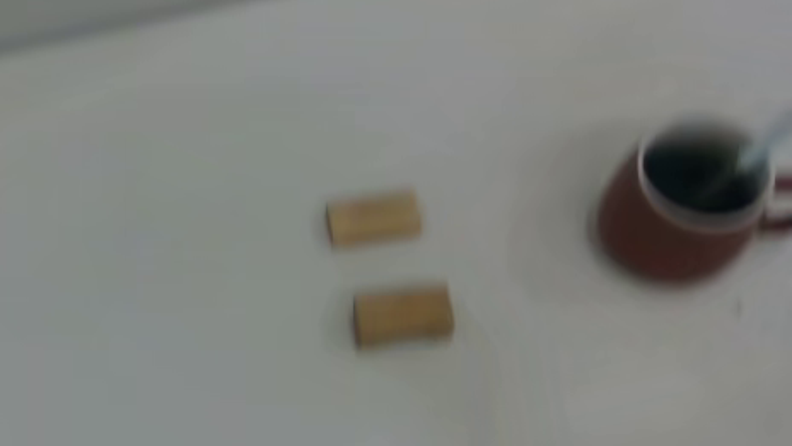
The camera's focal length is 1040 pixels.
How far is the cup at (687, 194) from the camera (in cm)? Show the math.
Actual size ≈ 9.2 cm
Opposite edges: (654, 136), (727, 263)
Size in the image = √((727 − 654)² + (263 − 136)²) = 146 px
Distance from the camera = focal length × actual size ÷ size in the image = 1040 × 9.2 ÷ 146 = 65.5 cm
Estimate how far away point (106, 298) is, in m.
0.723
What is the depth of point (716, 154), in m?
0.653
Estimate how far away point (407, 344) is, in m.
0.694
